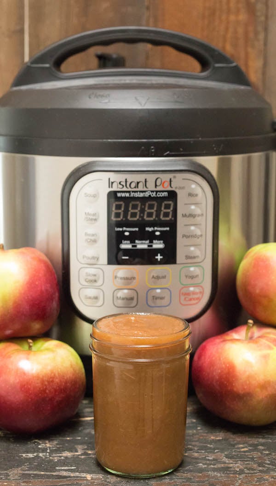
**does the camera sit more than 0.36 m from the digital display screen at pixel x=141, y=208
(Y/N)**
Y

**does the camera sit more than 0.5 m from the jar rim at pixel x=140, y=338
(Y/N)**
Y

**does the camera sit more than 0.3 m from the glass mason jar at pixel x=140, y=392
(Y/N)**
Y

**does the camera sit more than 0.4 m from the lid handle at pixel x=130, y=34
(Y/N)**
Y

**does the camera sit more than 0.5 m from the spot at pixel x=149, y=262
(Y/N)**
Y

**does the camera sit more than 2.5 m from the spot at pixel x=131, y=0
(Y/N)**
N

